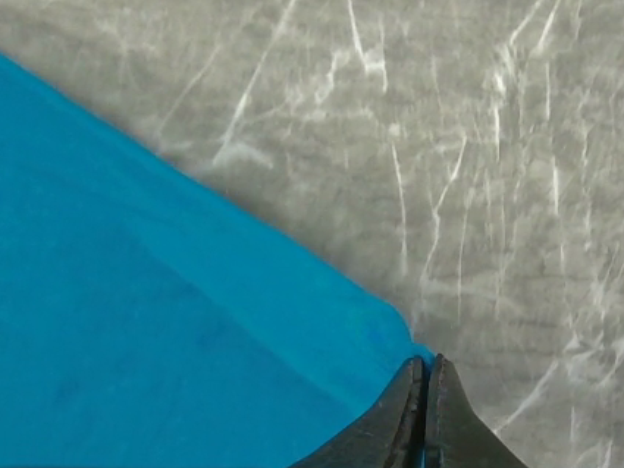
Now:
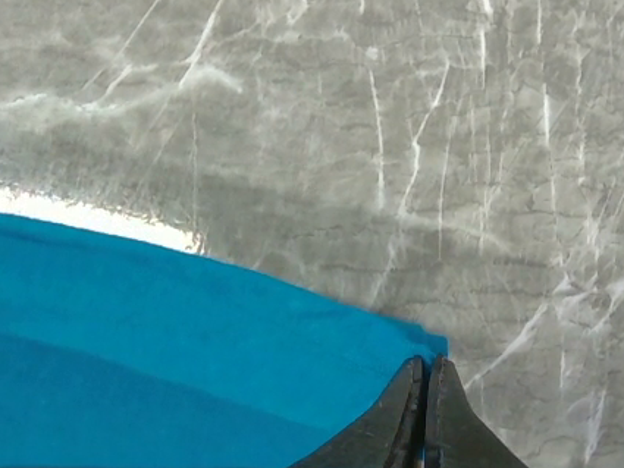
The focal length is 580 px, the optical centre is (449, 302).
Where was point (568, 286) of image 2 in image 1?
[577, 345]
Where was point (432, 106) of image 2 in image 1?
[451, 179]
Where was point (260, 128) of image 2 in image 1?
[290, 201]
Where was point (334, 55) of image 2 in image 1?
[359, 131]
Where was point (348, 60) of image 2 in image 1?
[373, 137]
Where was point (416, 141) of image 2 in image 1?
[436, 212]
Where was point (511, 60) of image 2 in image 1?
[523, 135]
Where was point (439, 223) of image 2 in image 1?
[458, 289]
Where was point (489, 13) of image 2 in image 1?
[502, 92]
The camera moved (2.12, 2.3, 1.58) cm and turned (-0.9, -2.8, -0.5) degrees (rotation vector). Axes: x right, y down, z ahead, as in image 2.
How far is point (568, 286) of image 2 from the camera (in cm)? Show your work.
Match in image 1: (577, 345)
Lens distortion: small
Without the rotation = (577, 345) rotated by (0.9, 2.8, 0.5) degrees = (607, 338)
Disparity in y = 338 - 286 = 52 px
Pixels from centre = 338 - 302 = 36 px
Depth = (focal length * move down - pixels from centre * move ahead) / disparity = (580 * 2.3 - 36 * 1.58) / 52 = (1334 - 56.88) / 52 = 1277.12 / 52 = 24.6 cm
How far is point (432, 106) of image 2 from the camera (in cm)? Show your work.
Match in image 1: (451, 179)
Lens distortion: small
Without the rotation = (451, 179) rotated by (0.9, 2.8, 0.5) degrees = (481, 169)
Disparity in y = 169 - 106 = 63 px
Pixels from centre = 169 - 302 = -133 px
Depth = (focal length * move down - pixels from centre * move ahead) / disparity = (580 * 2.3 - (-133) * 1.58) / 63 = (1334 - (-210.14)) / 63 = 1544.14 / 63 = 24.5 cm
